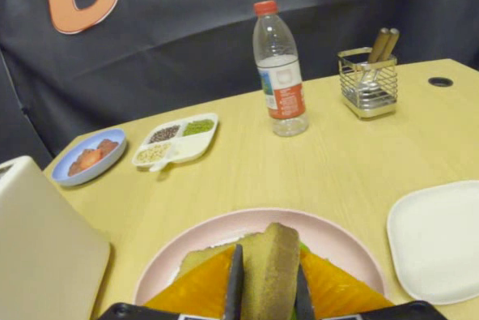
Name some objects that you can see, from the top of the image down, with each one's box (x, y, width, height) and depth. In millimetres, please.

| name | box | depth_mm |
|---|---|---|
| clear plastic bottle | [253, 0, 55, 137] | 349 |
| metal wire basket | [337, 47, 61, 71] | 393 |
| white divided tray | [131, 113, 87, 56] | 426 |

